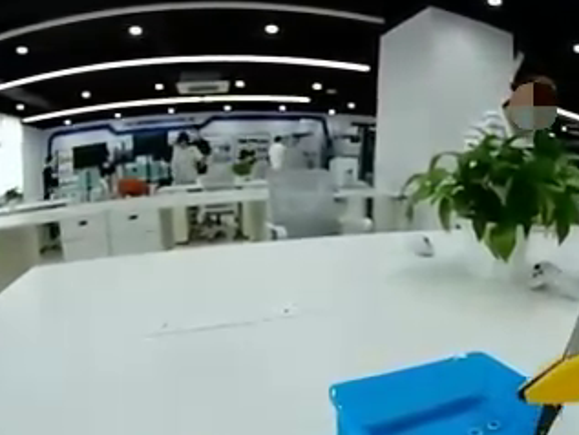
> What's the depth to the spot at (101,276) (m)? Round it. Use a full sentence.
The distance between the lens and the spot at (101,276) is 0.87 meters.
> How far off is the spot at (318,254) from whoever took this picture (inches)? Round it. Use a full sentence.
The spot at (318,254) lies at roughly 39 inches from the camera.
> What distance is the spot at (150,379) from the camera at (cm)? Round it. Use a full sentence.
The depth of the spot at (150,379) is 41 centimeters.
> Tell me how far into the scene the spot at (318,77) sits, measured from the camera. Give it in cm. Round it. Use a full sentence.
The spot at (318,77) has a depth from the camera of 514 centimeters.
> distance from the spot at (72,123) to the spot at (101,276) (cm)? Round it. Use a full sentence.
The spot at (72,123) and the spot at (101,276) sit about 587 centimeters from each other.
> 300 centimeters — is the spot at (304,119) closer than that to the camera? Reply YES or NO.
NO
